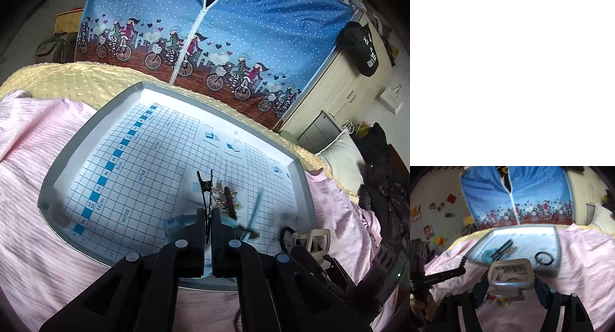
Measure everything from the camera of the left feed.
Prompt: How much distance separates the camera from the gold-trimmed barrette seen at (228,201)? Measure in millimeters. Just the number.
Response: 179

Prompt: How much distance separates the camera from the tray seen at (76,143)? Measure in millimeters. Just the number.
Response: 122

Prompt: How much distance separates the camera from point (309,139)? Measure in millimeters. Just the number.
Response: 1007

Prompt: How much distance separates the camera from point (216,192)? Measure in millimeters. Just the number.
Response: 194

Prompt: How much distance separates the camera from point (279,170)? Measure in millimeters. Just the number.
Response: 289

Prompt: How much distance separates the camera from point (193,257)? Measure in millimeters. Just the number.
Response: 68

